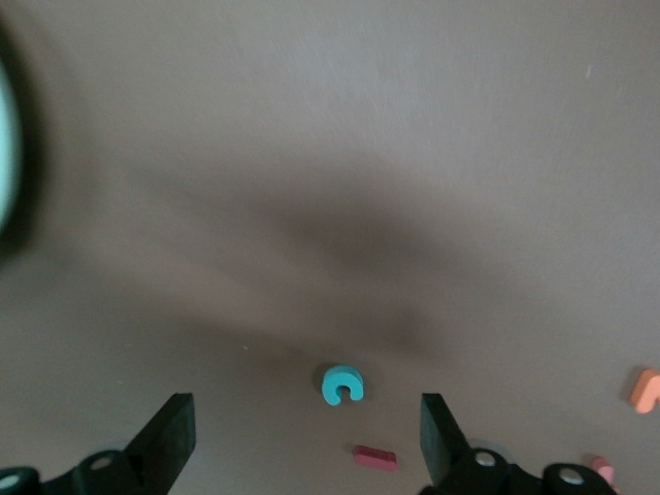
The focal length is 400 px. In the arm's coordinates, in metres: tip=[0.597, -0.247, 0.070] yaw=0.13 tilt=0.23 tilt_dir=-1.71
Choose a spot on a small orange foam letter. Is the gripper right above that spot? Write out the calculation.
Small orange foam letter: at (645, 396)
Going straight down, the gripper lands at: (323, 315)
Gap right in the image ≈ 0.191 m
Gap up in the image ≈ -0.048 m
Image right, in the arm's axes = (cos(yaw), sin(yaw)) = (cos(0.13), sin(0.13)) = (0.992, 0.130)
Image up, in the arm's axes = (-sin(yaw), cos(yaw)) = (-0.130, 0.992)
Move = gap right · image right + gap up · image up = 0.191 · (0.992, 0.130) + (-0.048) · (-0.130, 0.992) = (0.196, -0.023) m
New position = tip + move = (0.597, -0.247) + (0.196, -0.023) = (0.793, -0.270) m
Length of the move = √(0.196² + (-0.023)²) = 0.197 m
Lined up (within 0.02 m)? 0.197 ≥ 0.02, so no
